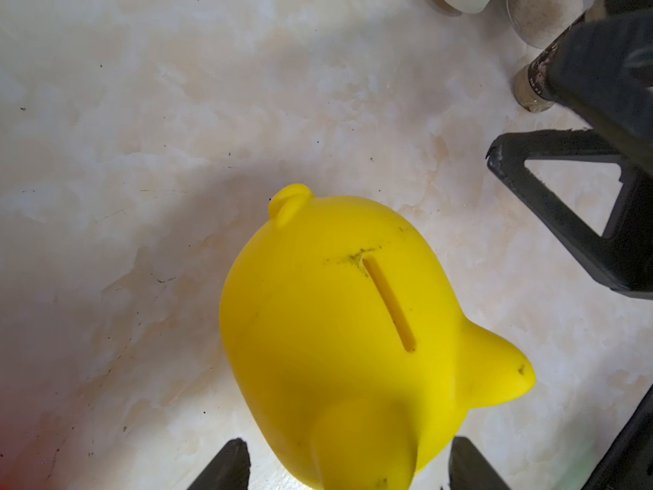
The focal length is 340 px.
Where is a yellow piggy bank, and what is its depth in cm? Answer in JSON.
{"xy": [362, 361], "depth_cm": 10.3}
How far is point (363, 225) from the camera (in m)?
0.119
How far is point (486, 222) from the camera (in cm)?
26.1
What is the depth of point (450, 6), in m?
0.278
